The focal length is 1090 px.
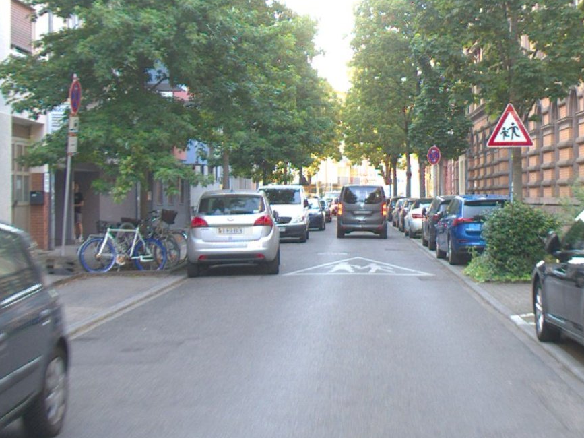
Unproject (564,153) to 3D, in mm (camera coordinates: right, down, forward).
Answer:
(8881, -2044, 34877)

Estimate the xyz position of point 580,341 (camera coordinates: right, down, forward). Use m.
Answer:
(2.83, 1.16, 10.54)

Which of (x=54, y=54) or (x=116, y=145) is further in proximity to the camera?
(x=54, y=54)

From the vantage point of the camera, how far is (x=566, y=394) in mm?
8486

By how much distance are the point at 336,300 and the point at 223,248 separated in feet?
17.7

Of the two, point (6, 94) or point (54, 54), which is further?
point (54, 54)

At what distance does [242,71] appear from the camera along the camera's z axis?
23.5m

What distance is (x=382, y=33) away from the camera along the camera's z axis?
5093 cm

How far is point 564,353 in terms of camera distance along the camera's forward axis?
10.5 metres

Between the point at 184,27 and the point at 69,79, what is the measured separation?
2785 millimetres

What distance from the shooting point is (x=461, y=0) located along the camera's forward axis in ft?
62.0

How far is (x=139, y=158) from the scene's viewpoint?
20.9 m

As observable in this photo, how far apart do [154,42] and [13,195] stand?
27.9ft

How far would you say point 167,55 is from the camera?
20793 mm

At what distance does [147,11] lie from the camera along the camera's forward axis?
23.0 meters

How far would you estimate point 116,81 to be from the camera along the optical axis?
2248 centimetres

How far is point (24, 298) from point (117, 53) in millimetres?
14849

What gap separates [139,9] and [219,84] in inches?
102

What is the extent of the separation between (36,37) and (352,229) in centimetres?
1466

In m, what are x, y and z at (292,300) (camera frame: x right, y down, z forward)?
(0.02, 1.14, 16.09)
